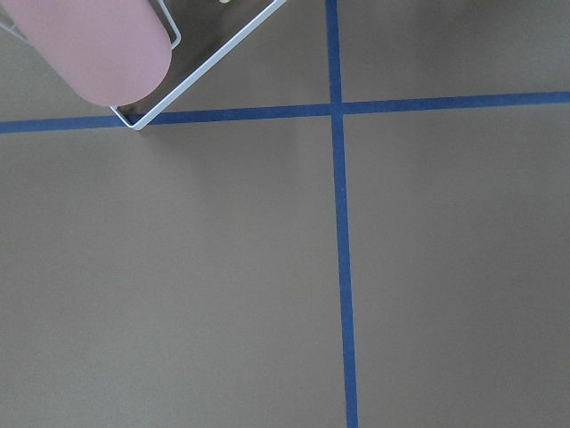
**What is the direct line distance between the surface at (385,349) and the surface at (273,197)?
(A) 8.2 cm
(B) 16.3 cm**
B

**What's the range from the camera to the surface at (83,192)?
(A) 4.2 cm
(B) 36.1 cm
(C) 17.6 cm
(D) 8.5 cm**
B

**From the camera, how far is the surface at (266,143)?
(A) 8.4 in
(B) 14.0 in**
B

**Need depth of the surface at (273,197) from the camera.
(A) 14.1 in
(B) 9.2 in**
A

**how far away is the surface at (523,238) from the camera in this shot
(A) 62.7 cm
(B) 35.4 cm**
B

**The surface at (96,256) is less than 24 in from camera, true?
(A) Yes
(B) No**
A

